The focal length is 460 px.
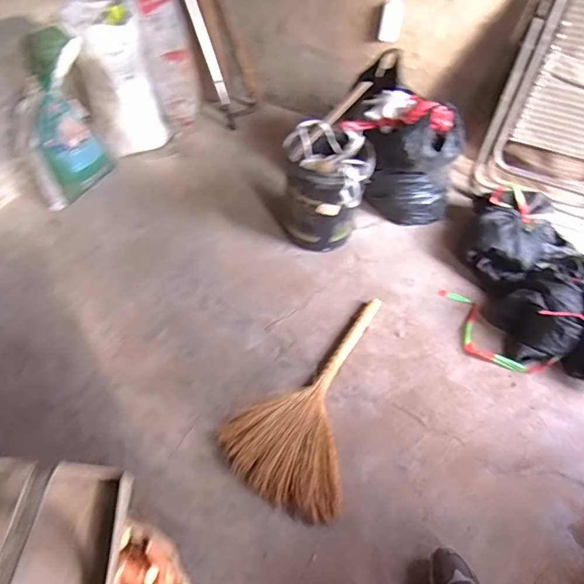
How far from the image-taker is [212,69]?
2244 millimetres

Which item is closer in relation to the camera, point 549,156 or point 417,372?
point 417,372

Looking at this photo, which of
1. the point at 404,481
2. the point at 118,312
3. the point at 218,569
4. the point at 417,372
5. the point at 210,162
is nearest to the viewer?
the point at 218,569

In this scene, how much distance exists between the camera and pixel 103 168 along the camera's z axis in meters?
1.913

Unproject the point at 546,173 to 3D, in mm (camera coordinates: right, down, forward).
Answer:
(1059, -494, 1913)

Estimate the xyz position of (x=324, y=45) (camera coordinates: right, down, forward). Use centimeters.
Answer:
(15.6, -116.7, 217.7)

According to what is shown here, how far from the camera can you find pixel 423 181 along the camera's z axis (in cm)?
178.7

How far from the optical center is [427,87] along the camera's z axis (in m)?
2.096

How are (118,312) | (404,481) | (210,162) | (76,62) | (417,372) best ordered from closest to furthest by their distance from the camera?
(404,481)
(417,372)
(118,312)
(76,62)
(210,162)

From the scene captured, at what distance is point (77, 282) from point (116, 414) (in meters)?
0.595

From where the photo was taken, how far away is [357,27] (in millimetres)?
2051

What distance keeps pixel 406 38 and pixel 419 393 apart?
1534 mm

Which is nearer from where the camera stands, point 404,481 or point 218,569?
point 218,569

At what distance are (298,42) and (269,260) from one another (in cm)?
117.7

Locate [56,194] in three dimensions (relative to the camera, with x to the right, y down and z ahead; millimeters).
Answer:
(-953, -395, 1861)

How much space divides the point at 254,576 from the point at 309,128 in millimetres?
1377

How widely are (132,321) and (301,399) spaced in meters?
0.689

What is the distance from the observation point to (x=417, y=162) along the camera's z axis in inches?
65.33

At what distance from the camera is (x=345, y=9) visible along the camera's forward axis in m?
2.019

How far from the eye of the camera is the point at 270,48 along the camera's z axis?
7.499 ft

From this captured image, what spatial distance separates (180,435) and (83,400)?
1.025 ft

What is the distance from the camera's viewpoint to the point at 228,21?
2.237 m
